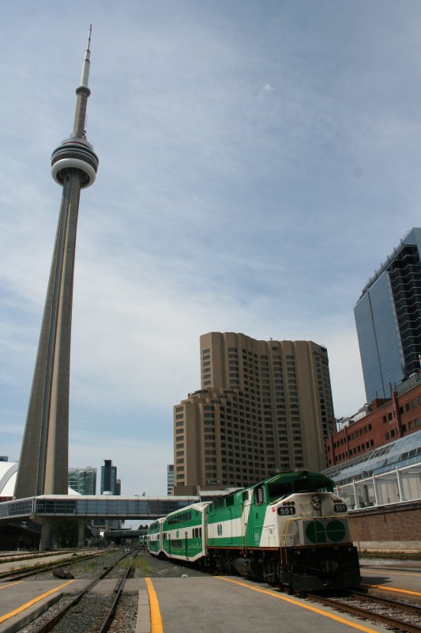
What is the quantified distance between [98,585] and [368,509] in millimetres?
24732

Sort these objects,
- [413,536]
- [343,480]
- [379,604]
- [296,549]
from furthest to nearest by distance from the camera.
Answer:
[343,480] → [413,536] → [296,549] → [379,604]

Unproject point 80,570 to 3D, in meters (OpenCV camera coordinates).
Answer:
(-8.89, 17.32, 32.19)

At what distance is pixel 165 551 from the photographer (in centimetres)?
4166

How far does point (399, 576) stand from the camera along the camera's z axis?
18.3 meters

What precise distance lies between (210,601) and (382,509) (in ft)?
86.1

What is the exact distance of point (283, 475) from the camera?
17938 millimetres

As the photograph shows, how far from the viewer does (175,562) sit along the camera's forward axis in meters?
39.2

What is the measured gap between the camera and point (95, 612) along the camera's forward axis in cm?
1429

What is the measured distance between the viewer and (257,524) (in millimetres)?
18406

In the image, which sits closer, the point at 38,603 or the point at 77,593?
the point at 38,603

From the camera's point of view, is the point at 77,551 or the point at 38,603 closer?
the point at 38,603

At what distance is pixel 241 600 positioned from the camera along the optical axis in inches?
554

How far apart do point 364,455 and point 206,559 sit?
42.8 m

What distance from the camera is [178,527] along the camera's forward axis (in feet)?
115

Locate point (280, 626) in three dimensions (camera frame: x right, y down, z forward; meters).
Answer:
(1.55, 6.92, 10.55)

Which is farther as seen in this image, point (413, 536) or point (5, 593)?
point (413, 536)

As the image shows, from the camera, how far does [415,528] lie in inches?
1222

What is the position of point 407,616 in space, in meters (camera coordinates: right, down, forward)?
(4.67, 7.12, 11.21)

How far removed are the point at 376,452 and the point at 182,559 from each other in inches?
1375

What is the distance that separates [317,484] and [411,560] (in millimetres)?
12933

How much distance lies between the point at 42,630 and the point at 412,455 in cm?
4293

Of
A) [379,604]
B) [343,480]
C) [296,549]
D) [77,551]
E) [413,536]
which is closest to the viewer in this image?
[379,604]
